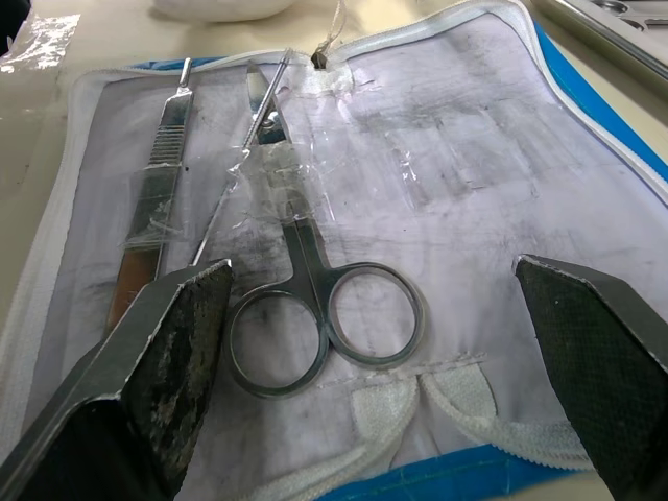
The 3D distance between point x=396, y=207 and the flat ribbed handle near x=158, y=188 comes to 6.8 centimeters.
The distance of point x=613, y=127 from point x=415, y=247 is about 8.1 centimeters.
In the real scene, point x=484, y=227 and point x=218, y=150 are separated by 8.2 centimeters, point to point.
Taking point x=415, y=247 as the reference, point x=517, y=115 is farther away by 2.7 centimeters.
